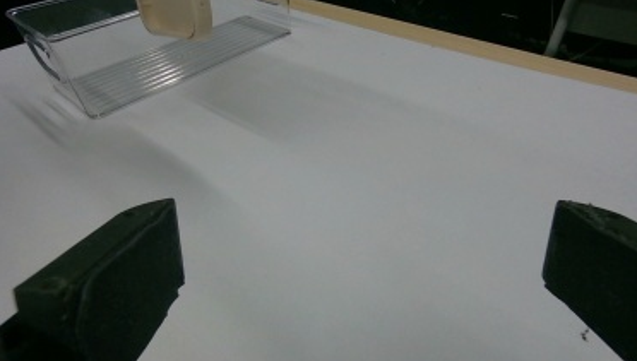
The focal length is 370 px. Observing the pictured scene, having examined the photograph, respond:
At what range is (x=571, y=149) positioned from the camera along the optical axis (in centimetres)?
27.3

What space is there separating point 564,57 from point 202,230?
1745mm

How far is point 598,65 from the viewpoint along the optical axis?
163.0 cm

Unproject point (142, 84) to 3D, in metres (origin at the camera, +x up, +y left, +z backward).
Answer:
(0.092, 0.169, -0.363)

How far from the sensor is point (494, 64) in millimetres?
379

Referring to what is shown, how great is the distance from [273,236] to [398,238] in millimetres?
75

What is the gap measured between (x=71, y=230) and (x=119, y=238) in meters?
0.207

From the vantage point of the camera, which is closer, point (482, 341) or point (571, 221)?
point (571, 221)

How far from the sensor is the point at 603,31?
1324mm

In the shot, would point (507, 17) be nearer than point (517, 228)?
No

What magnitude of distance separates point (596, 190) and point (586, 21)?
1475mm

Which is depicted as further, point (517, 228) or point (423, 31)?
point (423, 31)

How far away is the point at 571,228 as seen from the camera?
0.079m

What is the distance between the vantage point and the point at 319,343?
177 millimetres

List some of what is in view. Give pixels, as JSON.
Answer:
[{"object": "clear plastic tray", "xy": [139, 60]}]

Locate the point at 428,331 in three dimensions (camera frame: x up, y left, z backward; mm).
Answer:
(-74, -54, -178)

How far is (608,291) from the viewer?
70 millimetres

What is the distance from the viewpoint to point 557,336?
6.80 inches
